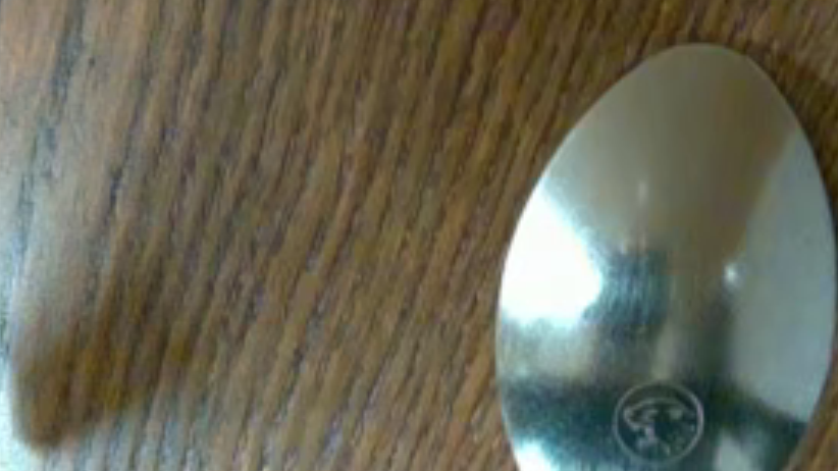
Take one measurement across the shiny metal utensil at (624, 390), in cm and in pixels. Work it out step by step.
Real size ≈ 2.8 cm
Opposite edges: (499, 389), (817, 394)
Size in pixels = √((817 − 499)² + (394 − 389)²) = 318 px
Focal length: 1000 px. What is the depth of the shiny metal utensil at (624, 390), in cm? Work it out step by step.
Depth = focal length × real size / size in pixels = 1000 × 2.8 / 318 = 8.8 cm
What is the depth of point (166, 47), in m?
0.09
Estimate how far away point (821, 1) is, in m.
0.08
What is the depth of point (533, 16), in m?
0.08
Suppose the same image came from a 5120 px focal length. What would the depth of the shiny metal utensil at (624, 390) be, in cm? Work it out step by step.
Depth = focal length × real size / size in pixels = 5120 × 2.8 / 318 = 45.1 cm
